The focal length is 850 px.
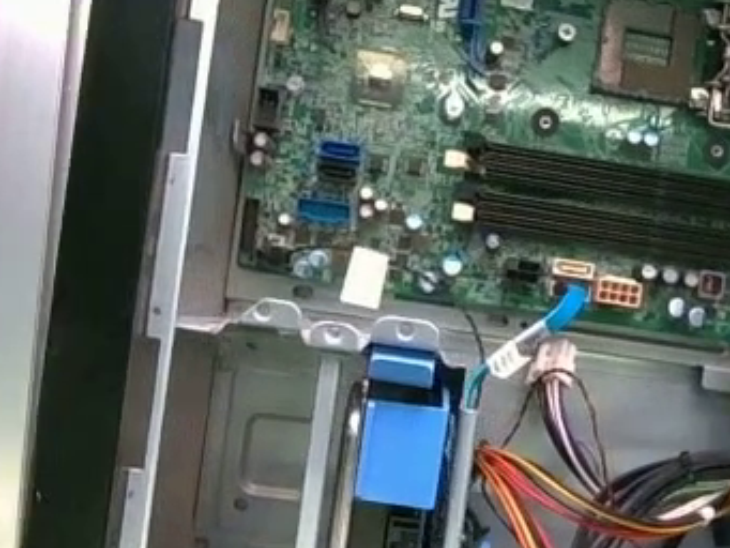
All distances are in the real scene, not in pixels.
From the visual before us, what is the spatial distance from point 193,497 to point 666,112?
26.2 cm

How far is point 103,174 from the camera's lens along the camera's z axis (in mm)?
211

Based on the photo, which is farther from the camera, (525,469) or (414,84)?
(414,84)

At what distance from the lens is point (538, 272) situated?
35.2cm

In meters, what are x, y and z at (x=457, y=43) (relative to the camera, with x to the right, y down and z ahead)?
(0.040, -0.098, 0.370)

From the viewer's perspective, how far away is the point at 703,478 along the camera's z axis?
30.7 centimetres

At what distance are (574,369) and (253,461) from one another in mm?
148

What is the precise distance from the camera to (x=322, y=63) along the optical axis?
0.373 meters

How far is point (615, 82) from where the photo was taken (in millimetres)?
363

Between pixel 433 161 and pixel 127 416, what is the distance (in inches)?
7.76

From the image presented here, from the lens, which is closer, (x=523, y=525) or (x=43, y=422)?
(x=43, y=422)

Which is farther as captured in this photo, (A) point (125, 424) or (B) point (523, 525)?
(B) point (523, 525)

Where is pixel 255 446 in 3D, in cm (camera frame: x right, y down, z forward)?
(-4.8, 7.7, 38.0)

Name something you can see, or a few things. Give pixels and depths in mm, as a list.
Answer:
- motherboard (546, 67): 367 mm
- disk (401, 457): 219 mm

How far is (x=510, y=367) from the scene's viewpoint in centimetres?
31.2

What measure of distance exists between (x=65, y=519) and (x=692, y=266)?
0.870 ft

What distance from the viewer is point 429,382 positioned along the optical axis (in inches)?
8.46

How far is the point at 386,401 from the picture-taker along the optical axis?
222 mm
